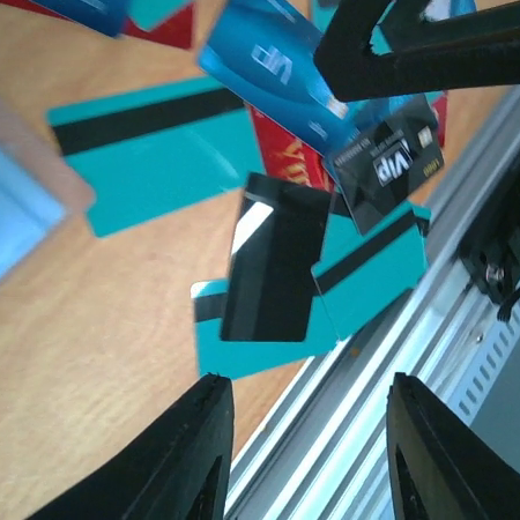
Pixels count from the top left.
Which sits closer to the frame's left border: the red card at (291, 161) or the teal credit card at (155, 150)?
The teal credit card.
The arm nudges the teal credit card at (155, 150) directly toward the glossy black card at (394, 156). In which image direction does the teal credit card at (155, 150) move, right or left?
Right.
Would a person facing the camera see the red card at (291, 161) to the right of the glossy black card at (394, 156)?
Yes.
